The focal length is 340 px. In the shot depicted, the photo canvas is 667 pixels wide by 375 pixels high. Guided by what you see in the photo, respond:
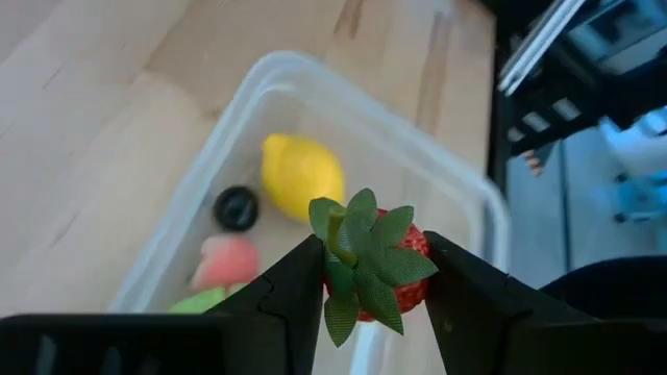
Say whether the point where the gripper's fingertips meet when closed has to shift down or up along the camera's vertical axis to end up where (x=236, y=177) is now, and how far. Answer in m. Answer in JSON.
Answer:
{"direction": "up", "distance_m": 0.027}

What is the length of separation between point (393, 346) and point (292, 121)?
16.5 cm

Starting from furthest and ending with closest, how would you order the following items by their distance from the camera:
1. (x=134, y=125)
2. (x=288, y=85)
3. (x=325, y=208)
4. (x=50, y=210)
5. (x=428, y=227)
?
(x=428, y=227) > (x=288, y=85) > (x=134, y=125) > (x=50, y=210) > (x=325, y=208)

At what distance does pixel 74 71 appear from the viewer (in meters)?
0.172

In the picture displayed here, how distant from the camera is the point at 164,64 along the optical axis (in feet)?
0.646

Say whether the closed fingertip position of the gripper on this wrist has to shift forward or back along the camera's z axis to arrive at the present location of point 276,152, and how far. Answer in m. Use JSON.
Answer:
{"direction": "forward", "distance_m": 0.066}

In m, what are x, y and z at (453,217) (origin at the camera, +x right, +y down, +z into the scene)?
(0.100, 0.023, 0.286)

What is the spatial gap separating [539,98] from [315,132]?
1.245ft

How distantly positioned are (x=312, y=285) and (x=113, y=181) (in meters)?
0.139

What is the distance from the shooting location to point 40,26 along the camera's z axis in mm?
170

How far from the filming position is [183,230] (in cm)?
17.7

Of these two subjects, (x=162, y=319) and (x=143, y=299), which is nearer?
(x=162, y=319)

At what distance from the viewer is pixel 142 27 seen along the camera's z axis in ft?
0.643

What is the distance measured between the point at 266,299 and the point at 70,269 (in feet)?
0.447

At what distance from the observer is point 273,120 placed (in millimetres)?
224

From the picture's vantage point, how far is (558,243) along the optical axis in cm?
137.4

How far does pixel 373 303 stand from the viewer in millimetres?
86

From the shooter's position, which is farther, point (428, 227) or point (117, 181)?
point (428, 227)

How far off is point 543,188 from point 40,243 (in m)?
1.645

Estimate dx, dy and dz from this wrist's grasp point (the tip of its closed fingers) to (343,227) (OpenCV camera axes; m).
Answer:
(-0.008, -0.008, -0.010)

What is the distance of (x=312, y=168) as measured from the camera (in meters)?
0.176

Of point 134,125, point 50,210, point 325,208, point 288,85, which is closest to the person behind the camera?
point 325,208

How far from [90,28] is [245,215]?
0.437 ft

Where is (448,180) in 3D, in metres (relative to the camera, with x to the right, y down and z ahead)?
(0.098, -0.009, 0.296)

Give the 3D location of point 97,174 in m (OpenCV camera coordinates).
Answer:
(-0.118, -0.008, 0.164)

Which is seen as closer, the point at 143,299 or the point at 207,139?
the point at 143,299

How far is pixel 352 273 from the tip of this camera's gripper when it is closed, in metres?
0.020
